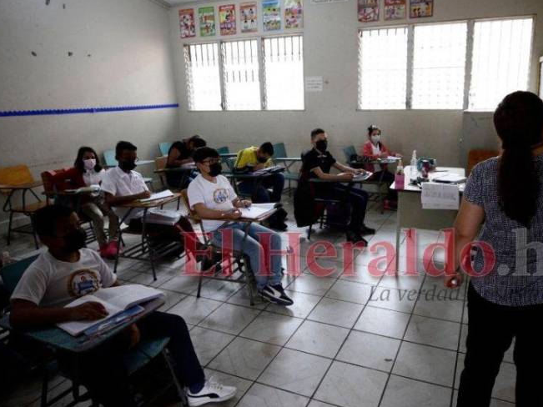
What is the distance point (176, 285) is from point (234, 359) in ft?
4.11

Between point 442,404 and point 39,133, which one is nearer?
point 442,404

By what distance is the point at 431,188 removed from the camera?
3012 millimetres

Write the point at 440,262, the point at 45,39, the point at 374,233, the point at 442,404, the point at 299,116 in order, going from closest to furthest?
the point at 442,404
the point at 440,262
the point at 374,233
the point at 45,39
the point at 299,116

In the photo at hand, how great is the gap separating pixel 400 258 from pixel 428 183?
98 centimetres

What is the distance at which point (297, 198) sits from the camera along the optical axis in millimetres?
4319

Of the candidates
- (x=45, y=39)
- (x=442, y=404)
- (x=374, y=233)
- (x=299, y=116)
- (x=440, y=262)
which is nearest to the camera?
(x=442, y=404)

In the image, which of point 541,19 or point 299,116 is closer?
point 541,19

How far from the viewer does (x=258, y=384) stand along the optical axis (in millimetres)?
2245

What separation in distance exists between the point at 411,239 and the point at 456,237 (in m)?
2.98

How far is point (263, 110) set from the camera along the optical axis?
6.96 metres

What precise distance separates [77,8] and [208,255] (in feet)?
14.2

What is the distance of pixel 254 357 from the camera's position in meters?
2.48

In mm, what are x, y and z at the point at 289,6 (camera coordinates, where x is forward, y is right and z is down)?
(6356, 289, -3051)

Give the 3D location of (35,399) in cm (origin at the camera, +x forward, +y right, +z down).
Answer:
(231, -126, 106)

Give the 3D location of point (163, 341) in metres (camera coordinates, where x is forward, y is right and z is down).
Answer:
(1.97, -0.51, 0.65)

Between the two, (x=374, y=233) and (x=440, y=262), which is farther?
(x=374, y=233)

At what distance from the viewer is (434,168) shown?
12.6ft

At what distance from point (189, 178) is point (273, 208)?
276cm

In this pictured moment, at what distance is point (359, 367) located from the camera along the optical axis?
7.54 feet

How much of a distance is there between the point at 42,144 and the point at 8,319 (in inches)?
172

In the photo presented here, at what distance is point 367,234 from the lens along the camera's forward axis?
4.50m

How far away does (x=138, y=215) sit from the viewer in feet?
13.0
